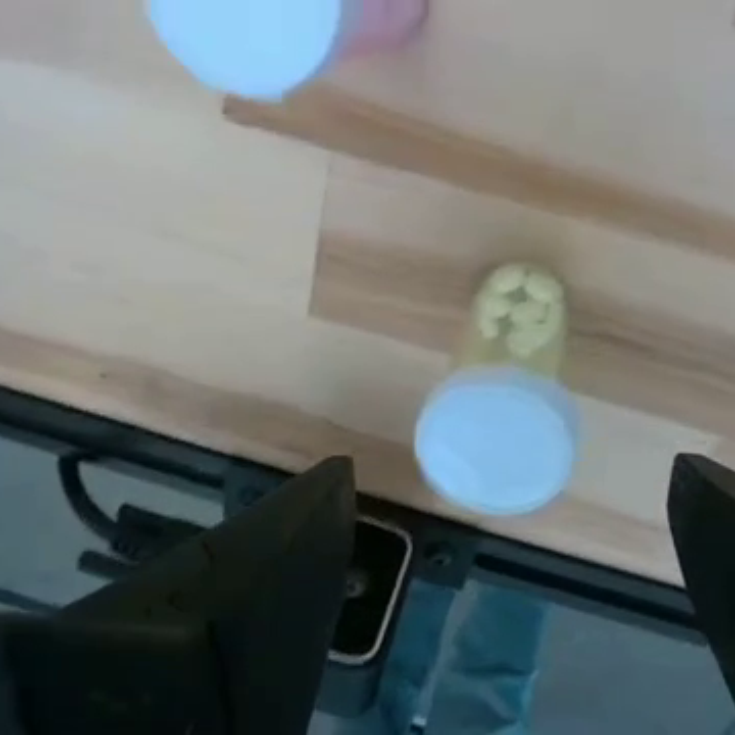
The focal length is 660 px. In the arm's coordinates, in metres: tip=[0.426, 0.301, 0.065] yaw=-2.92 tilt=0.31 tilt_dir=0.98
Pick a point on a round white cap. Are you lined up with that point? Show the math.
Round white cap: at (497, 421)
Where the gripper would land: (515, 482)
Error right in the picture ≈ -0.003 m
Error up in the picture ≈ 0.012 m
Picture right, in the arm's axes = (cos(yaw), sin(yaw)) = (cos(-2.92), sin(-2.92)) = (-0.976, -0.220)
Picture up, in the arm's axes = (-sin(yaw), cos(yaw)) = (0.220, -0.976)
Move = error right × picture right + error up × picture up = -0.003 × (-0.976, -0.220) + 0.012 × (0.220, -0.976) = (0.006, -0.011) m
Goal = tip + move = (0.426, 0.301) + (0.006, -0.011) = (0.432, 0.290) m
Distance to move = √(0.006² + (-0.011)²) = 0.013 m
Lined up (within 0.02 m)? 0.013 < 0.02, so yes
